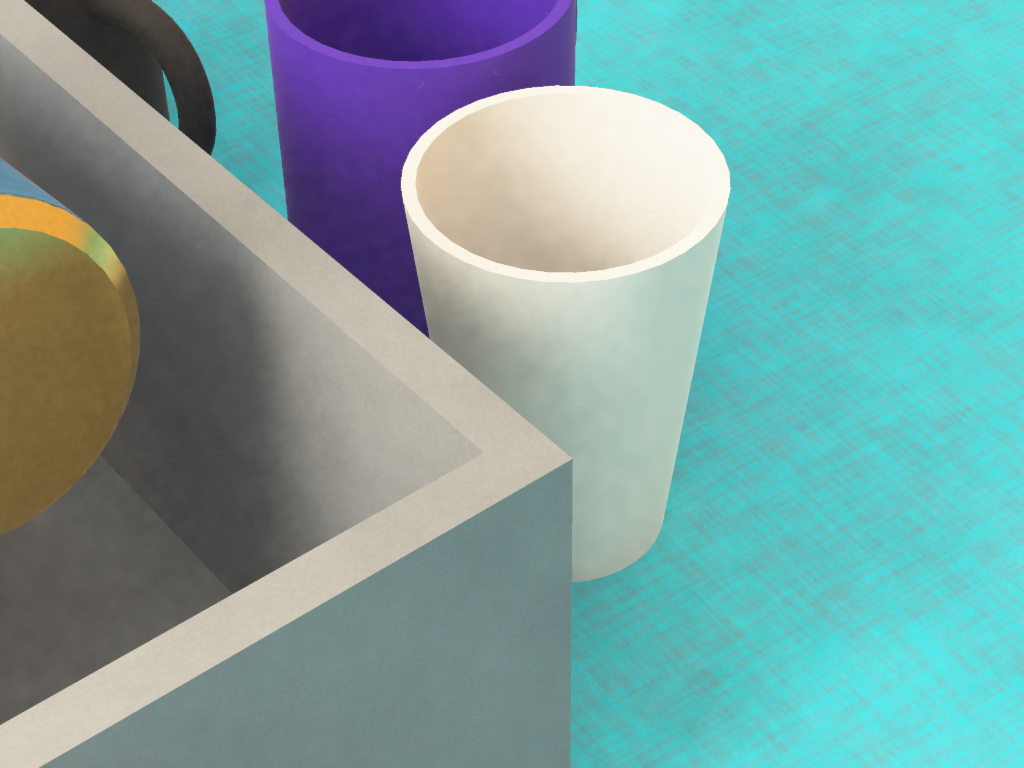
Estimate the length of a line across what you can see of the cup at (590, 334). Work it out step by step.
Physical size ≈ 6.0 cm
Edges: (423, 301), (695, 356)
Size in the image = √((695 - 423)² + (356 - 301)²) = 278 px
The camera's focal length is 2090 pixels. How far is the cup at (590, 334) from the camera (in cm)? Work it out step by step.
Depth = focal length · physical size / size in the image = 2090 · 6.0 / 278 = 45.1 cm
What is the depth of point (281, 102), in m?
0.49
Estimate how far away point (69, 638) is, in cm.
46.7
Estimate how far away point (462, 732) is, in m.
0.36
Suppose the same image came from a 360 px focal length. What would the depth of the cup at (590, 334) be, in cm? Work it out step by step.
Depth = focal length · physical size / size in the image = 360 · 6.0 / 278 = 7.8 cm
